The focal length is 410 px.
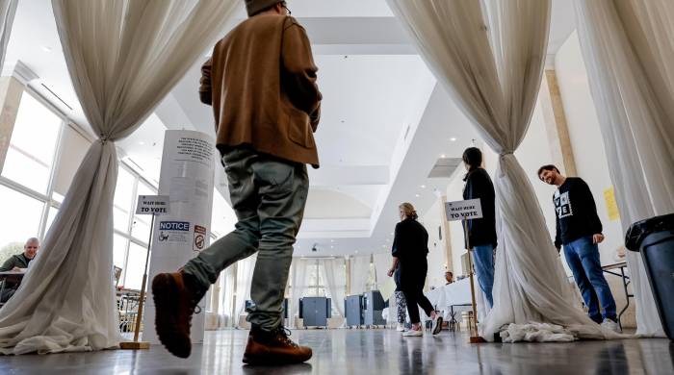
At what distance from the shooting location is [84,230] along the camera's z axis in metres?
2.32

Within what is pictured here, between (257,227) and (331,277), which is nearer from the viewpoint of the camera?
(257,227)

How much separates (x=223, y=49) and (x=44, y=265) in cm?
154

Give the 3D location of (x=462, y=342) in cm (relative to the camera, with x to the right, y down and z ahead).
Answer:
(75, 93, 246)

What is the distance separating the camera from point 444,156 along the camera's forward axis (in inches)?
337

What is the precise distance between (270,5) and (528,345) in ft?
6.29

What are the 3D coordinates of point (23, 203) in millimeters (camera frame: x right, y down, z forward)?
(-4968, 252, 6508)

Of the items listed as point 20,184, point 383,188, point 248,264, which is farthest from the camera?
point 248,264

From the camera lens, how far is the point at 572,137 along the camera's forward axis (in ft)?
16.8

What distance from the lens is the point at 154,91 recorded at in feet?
8.71

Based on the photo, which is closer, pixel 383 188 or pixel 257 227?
pixel 257 227

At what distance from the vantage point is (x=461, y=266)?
384 inches

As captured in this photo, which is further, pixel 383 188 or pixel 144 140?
pixel 383 188

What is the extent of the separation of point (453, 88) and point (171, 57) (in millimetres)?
1901

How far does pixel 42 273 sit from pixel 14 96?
5.25m

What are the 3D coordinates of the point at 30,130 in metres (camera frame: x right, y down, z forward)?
(-4.97, -0.93, 6.65)

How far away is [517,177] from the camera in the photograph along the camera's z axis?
258 cm

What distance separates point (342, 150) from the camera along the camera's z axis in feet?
37.0

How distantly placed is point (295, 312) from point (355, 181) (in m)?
11.2

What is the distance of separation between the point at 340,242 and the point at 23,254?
481 inches

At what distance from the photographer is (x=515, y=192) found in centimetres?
256

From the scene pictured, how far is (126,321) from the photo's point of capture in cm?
783

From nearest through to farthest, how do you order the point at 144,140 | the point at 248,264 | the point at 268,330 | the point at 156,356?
the point at 268,330, the point at 156,356, the point at 144,140, the point at 248,264
